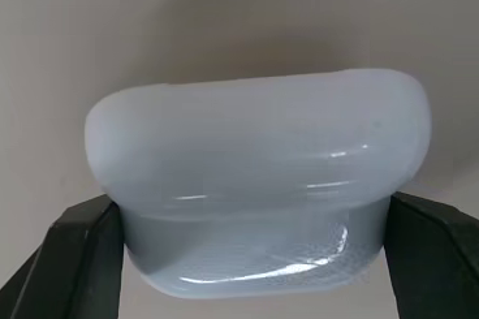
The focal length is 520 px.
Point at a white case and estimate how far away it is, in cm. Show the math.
Location: (258, 179)
Edges: (111, 197), (414, 173)
Size in pixels = sqrt((414 - 111)**2 + (197 - 173)**2) = 304 px
Physical size ~ 4.9 cm
Distance from the camera = focal length * physical size / size in pixels = 520 * 4.9 / 304 = 8.4 cm
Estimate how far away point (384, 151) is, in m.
0.078
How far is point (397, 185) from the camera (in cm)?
8.3
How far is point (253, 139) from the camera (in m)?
0.079
